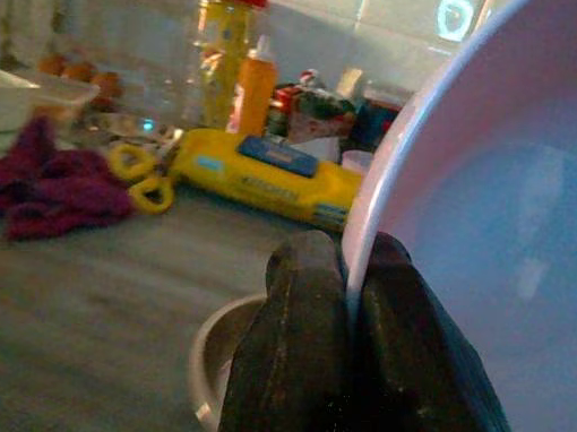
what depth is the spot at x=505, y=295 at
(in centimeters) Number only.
12.8
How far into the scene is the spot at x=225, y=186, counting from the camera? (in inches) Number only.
19.9
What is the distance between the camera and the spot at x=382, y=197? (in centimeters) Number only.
7.6
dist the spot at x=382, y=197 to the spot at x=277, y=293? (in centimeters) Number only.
2.4
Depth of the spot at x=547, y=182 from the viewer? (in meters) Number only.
0.125
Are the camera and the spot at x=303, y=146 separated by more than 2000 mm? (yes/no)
No
